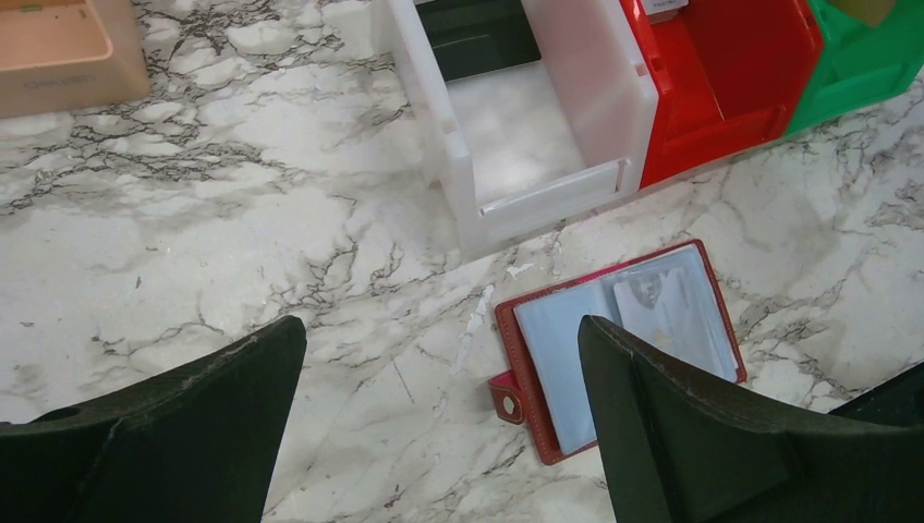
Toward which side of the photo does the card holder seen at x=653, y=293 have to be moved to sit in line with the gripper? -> left
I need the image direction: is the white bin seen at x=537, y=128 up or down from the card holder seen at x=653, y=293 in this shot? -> up
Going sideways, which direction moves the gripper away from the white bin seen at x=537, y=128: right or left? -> left
